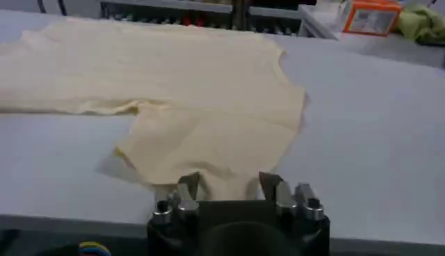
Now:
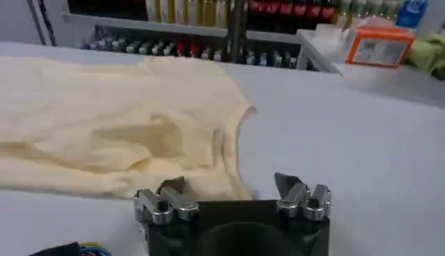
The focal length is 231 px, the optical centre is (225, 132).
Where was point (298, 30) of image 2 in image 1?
[299, 5]
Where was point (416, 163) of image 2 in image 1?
[394, 97]
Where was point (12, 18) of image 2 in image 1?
out of view
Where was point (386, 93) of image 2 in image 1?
[376, 54]
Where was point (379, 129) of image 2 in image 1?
[368, 77]
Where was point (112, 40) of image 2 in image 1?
[122, 17]
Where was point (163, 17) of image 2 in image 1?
out of view
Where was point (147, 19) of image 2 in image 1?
out of view
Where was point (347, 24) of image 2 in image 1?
out of view
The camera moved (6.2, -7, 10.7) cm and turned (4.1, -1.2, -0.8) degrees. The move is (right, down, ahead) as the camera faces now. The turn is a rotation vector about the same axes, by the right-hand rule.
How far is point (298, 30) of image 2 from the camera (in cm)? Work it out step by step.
Match in image 1: (299, 5)
Lens distortion: small
Without the rotation = (299, 5) rotated by (-4.1, 1.2, 0.8) degrees = (303, 26)
Shift in x = 303 - 298 = 5 px, too small to triangulate
Depth ≈ 98.9 cm
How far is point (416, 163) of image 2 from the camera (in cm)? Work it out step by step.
Match in image 1: (394, 97)
Lens distortion: small
Without the rotation = (394, 97) rotated by (-4.1, 1.2, 0.8) degrees = (401, 116)
Shift in y = 116 - 163 = -47 px
Pixels from centre = 116 - 132 = -16 px
Depth = (focal length · move down - pixels from centre · move ahead) / shift = (231 · (-7) - (-16) · 10.7) / (-47) = (-1617 - (-171.2)) / (-47) = -1445.8 / (-47) = 30.8 cm
